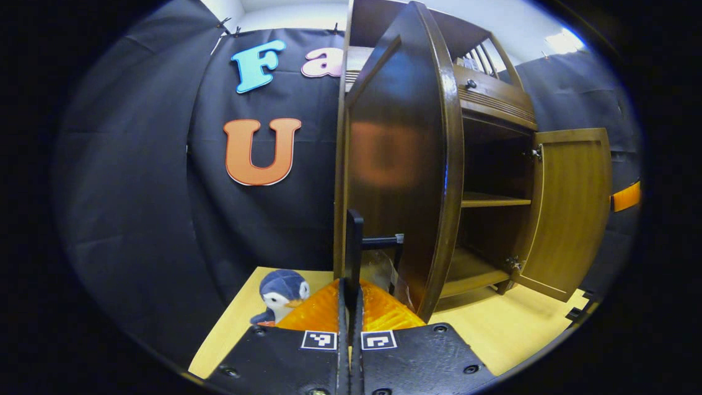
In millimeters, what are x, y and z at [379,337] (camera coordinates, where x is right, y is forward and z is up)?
(12, 65, -69)

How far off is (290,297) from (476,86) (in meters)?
0.602

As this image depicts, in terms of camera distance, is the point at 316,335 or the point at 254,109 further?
the point at 254,109

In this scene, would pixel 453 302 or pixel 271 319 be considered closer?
pixel 271 319

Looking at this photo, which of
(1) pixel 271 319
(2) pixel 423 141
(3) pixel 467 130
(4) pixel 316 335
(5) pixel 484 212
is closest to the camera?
(4) pixel 316 335

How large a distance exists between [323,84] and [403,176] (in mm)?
762

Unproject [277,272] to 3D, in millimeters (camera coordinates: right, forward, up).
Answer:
(-133, 321, -155)

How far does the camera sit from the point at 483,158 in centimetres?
60.5

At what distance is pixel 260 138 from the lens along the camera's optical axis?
671 mm

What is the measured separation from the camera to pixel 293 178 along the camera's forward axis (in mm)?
710

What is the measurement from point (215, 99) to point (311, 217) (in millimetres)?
690

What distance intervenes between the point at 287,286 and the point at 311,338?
0.273 metres

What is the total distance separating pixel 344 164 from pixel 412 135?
0.201 metres

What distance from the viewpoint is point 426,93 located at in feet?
0.366

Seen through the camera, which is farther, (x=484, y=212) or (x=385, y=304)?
(x=484, y=212)

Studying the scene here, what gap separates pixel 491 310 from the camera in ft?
1.234

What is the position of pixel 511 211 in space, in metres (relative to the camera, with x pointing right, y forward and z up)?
(0.499, 0.468, -0.053)

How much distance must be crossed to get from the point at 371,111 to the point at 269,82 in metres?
0.708

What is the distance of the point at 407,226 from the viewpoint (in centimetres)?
14.6

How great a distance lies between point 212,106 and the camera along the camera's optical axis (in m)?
0.575

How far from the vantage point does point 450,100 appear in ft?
0.319

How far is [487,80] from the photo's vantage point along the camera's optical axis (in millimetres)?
322

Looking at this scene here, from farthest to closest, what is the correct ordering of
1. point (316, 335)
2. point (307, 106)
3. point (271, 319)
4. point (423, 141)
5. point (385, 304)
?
1. point (307, 106)
2. point (271, 319)
3. point (423, 141)
4. point (385, 304)
5. point (316, 335)
